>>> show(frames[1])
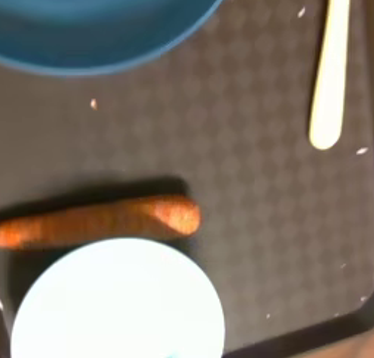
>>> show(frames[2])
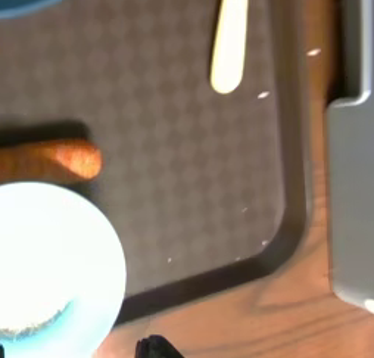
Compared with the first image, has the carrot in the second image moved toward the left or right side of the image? Left.
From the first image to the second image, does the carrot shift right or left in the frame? Left.
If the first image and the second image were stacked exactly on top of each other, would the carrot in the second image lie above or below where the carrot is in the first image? Above.
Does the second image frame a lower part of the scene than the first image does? Yes.
